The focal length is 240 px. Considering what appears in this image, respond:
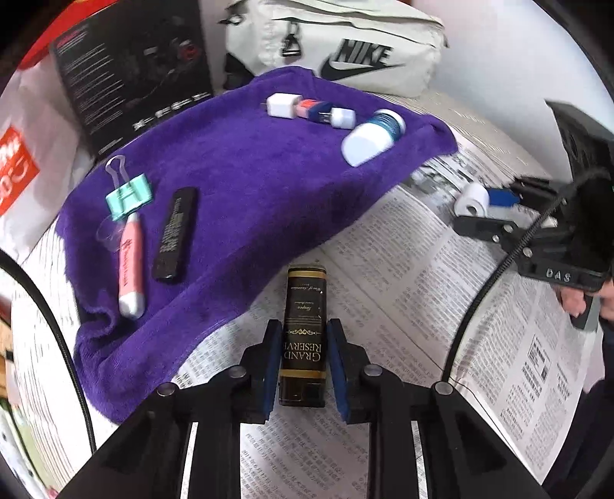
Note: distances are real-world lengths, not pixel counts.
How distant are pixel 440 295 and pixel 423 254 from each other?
0.032 m

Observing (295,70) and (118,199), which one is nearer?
(118,199)

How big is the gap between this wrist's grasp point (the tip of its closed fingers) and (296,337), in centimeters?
1.7

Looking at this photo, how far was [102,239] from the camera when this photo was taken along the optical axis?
14.3 cm

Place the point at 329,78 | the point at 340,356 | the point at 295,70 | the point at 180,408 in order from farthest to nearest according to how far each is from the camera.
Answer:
the point at 329,78
the point at 295,70
the point at 340,356
the point at 180,408

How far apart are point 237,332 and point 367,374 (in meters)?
0.080

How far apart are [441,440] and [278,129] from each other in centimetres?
26.7

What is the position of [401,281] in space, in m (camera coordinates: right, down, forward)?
(0.062, 0.009, 0.141)

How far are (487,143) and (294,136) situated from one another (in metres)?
0.318

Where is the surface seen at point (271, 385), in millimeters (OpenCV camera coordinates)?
(-12, 45, 80)

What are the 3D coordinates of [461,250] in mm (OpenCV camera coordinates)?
(121, -13, 152)

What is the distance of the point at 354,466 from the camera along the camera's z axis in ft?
0.283

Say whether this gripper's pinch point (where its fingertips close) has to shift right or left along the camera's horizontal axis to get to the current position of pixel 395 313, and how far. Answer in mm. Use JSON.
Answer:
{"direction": "right", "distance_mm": 55}

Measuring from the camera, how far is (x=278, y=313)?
0.133 meters

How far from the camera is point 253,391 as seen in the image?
0.070 m

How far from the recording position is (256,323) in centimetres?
13.0

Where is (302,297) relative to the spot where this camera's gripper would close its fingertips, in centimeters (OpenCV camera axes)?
(0.0, -1.8, -0.4)

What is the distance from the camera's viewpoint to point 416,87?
28.7 cm

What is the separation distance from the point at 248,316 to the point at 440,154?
0.822ft

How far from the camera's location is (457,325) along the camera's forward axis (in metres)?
0.124

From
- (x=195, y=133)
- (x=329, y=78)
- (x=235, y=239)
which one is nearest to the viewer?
(x=235, y=239)

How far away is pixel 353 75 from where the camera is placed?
26.2 cm

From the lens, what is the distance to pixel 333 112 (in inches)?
7.98

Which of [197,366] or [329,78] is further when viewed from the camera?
[329,78]

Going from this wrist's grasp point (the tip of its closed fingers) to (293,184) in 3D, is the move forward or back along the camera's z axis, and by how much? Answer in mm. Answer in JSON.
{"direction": "forward", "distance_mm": 44}

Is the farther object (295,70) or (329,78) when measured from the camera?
(329,78)

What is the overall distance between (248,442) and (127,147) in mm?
274
